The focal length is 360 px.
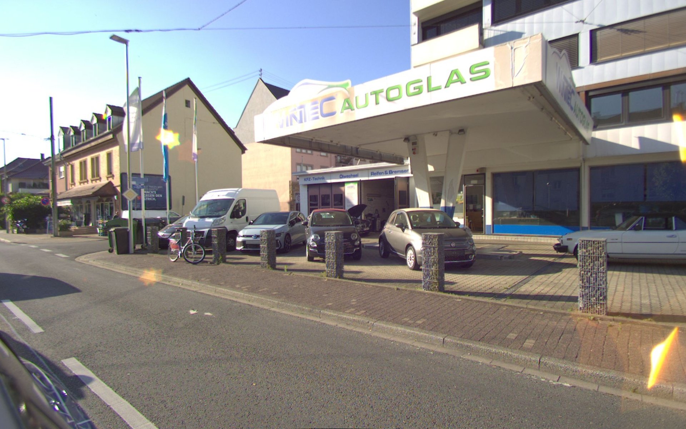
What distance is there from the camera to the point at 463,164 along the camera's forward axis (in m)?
11.6

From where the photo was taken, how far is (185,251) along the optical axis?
10.9 m

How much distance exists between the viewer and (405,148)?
15207 mm

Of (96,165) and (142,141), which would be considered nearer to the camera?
(142,141)

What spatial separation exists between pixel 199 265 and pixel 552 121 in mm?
11493

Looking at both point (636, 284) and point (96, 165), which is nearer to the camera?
point (636, 284)

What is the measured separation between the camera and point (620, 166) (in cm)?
1351

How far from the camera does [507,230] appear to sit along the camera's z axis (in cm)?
1600

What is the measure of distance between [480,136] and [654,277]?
7064 mm

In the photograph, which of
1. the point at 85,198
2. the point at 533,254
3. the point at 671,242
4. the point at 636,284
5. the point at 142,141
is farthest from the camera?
the point at 85,198

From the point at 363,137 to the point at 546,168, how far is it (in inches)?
323

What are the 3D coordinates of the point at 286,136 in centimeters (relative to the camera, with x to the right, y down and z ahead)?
(-147, -217, 1031)

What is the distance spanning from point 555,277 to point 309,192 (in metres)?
19.0

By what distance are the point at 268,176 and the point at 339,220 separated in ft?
112

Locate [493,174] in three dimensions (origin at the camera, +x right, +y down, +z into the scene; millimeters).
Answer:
(7275, -1758, 16604)

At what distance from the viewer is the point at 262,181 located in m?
44.4

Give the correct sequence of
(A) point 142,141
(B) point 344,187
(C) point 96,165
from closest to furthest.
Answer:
(A) point 142,141
(B) point 344,187
(C) point 96,165

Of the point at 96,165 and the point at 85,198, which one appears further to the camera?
the point at 96,165

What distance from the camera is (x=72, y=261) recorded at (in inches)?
526

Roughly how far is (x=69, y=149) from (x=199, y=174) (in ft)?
48.4

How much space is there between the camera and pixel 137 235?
16.8 meters

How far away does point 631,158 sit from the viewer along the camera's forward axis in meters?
13.2

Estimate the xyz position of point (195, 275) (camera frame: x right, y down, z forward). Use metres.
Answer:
(-3.53, 1.50, 8.88)
